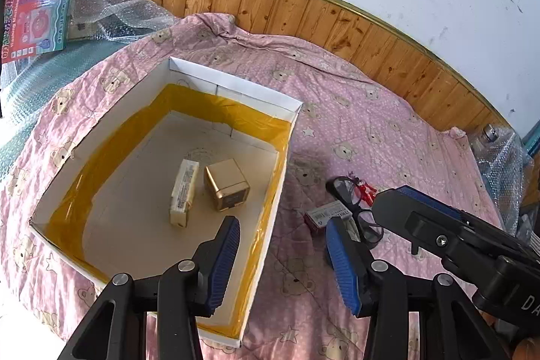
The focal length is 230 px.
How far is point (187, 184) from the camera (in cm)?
26.7
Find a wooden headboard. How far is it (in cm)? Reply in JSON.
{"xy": [270, 5], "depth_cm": 54.4}
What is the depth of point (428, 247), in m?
0.08
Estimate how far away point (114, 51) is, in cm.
46.4
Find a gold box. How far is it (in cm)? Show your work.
Pixel: (225, 180)
Edges: (216, 163), (236, 205)
Size in pixels = sqrt((236 - 216)^2 + (205 - 163)^2) = 47 px
Real size: about 6.5 cm
Depth = focal length * real size / size in pixels = 230 * 6.5 / 47 = 31.8 cm
